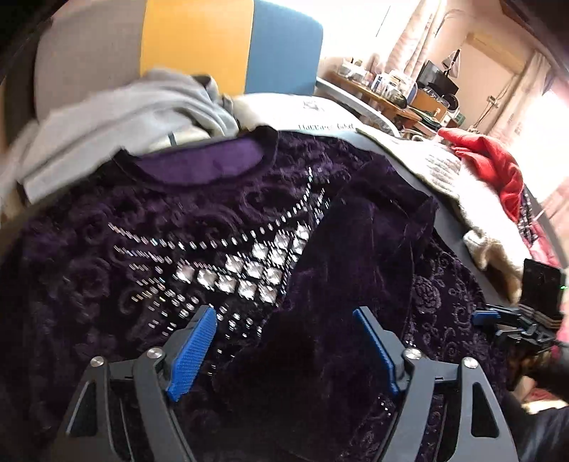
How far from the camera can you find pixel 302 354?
0.120 m

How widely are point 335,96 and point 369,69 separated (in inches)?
27.27

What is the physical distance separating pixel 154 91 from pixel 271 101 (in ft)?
1.284

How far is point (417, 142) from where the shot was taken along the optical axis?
1.362 feet

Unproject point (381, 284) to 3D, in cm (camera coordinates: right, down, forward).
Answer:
(8.3, 3.2, 16.8)

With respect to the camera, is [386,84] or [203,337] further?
[386,84]

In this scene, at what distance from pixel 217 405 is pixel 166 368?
60mm

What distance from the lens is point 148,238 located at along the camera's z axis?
14.2 cm

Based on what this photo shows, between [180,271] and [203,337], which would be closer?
[203,337]

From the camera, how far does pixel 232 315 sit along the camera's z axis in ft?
0.429

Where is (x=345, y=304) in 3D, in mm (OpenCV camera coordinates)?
(44, 42, 148)

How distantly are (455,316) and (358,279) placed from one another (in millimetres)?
135

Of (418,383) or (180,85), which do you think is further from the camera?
(180,85)

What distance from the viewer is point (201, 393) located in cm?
10.1

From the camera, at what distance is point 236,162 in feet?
0.700

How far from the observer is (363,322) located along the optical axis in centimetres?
9.6

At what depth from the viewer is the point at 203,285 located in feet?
0.449
